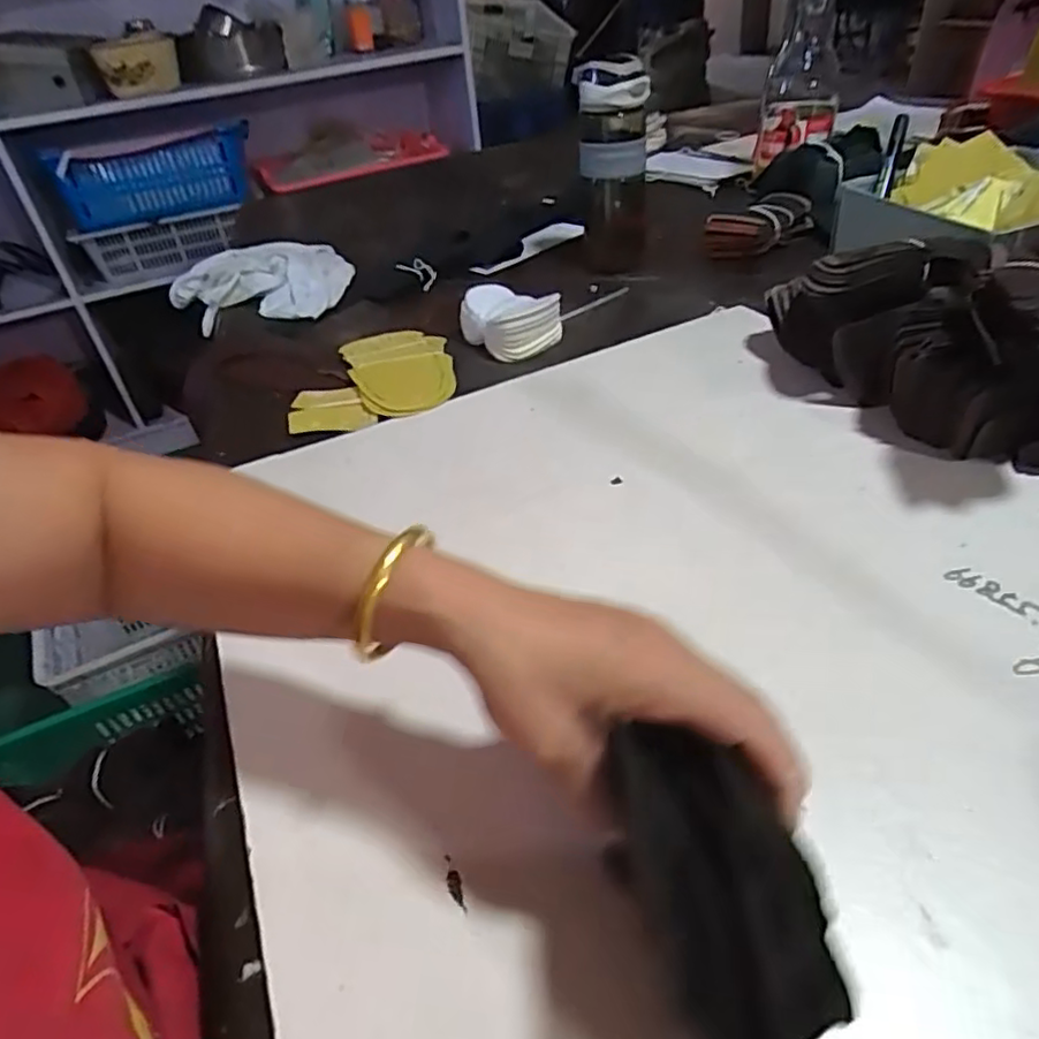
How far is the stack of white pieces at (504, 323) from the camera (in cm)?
74.6
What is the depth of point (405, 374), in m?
0.704
